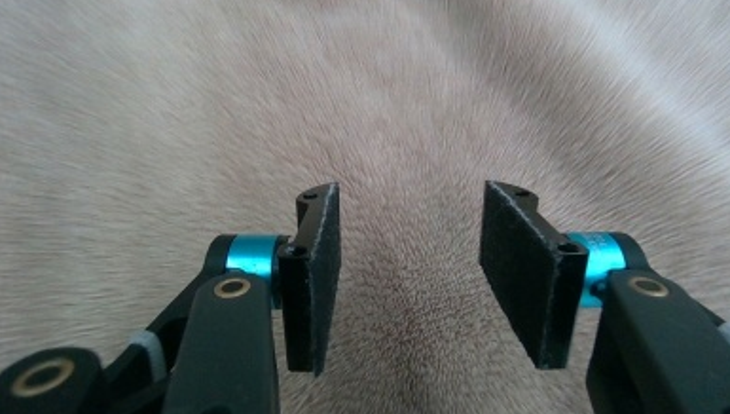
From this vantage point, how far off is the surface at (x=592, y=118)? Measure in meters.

It's 0.177 m away.

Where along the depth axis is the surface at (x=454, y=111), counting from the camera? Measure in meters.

That's 0.188 m.

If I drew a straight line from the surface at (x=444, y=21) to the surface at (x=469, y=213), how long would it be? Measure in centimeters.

About 9.9 cm.

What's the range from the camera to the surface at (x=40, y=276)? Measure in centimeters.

That's 15.0 cm.

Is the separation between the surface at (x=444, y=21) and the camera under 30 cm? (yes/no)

Yes.

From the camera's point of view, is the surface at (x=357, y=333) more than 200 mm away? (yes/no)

No.

